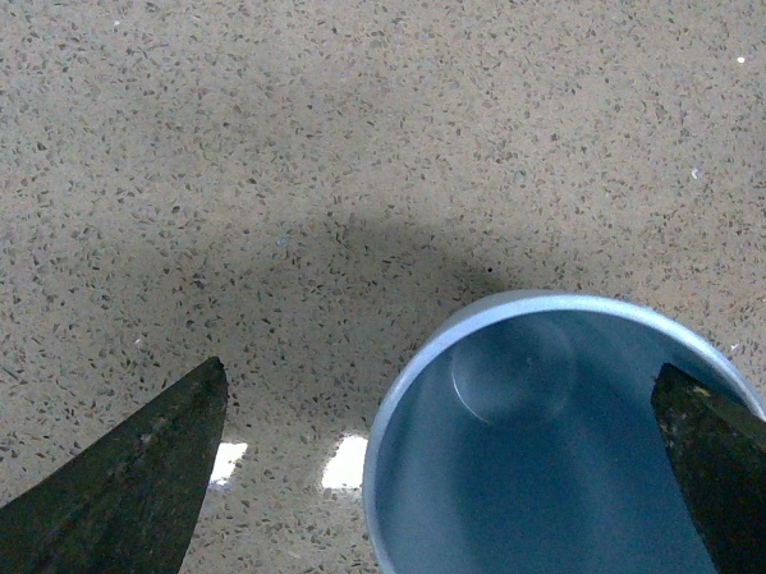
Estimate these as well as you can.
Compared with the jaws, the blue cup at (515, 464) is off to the right.
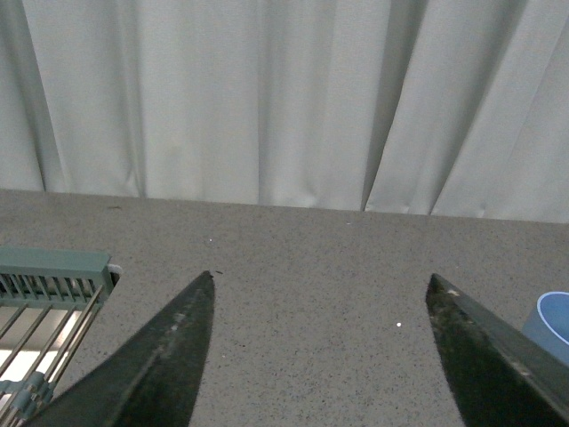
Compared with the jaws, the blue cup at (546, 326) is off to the right.
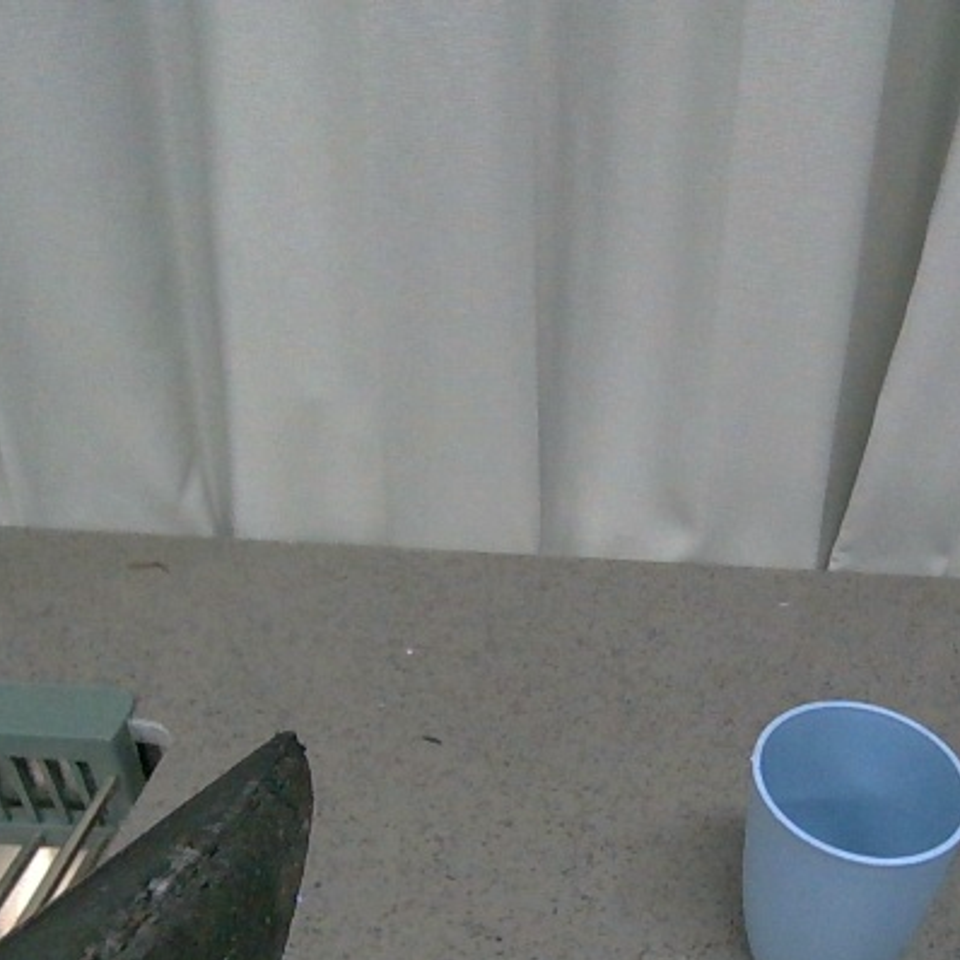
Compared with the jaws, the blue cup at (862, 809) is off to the right.
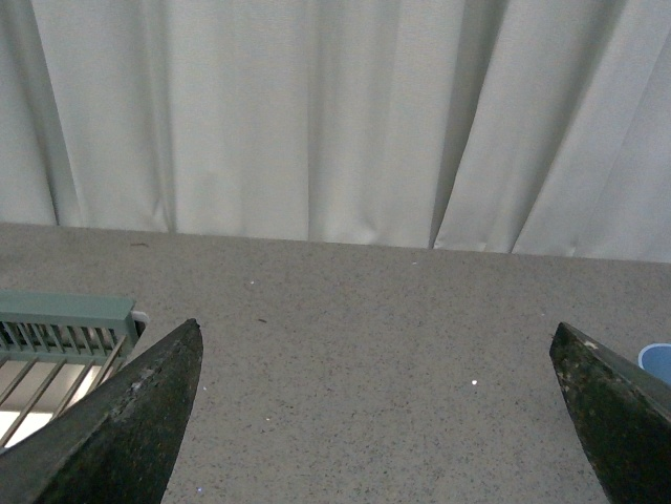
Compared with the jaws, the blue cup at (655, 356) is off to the right.
